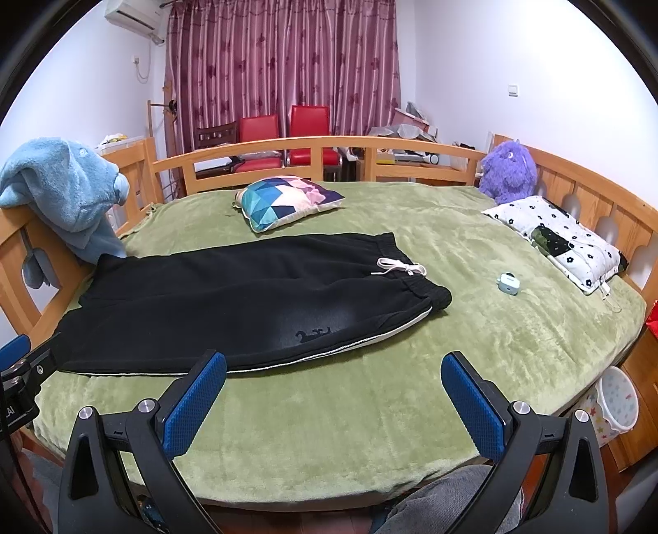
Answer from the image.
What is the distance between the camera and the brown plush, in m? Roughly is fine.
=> Not in view
